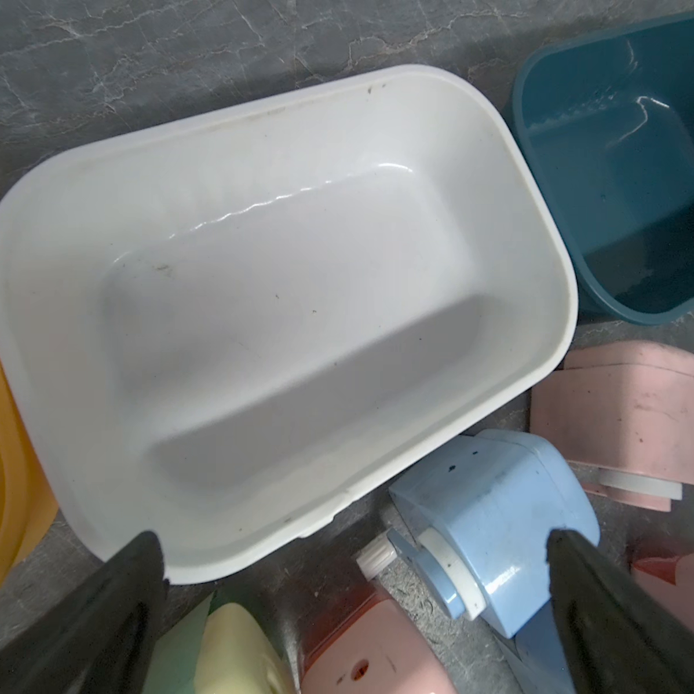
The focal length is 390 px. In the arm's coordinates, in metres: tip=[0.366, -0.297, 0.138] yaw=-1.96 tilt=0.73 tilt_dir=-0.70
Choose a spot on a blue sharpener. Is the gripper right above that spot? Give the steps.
Blue sharpener: pixel (500, 512)
Where the gripper would land: (311, 511)
Gap right in the picture ≈ 0.076 m
Gap up in the picture ≈ -0.002 m
Picture right, in the arm's axes = (cos(yaw), sin(yaw)) = (cos(-1.96), sin(-1.96)) = (-0.379, -0.925)
Picture up, in the arm's axes = (-sin(yaw), cos(yaw)) = (0.925, -0.379)
Move = gap right × picture right + gap up × picture up = 0.076 × (-0.379, -0.925) + (-0.002) × (0.925, -0.379) = (-0.031, -0.070) m
Goal = tip + move = (0.366, -0.297) + (-0.031, -0.070) = (0.335, -0.367) m
Length of the move = √((-0.031)² + (-0.070)²) = 0.077 m
Lined up (within 0.02 m)? 0.077 ≥ 0.02, so no
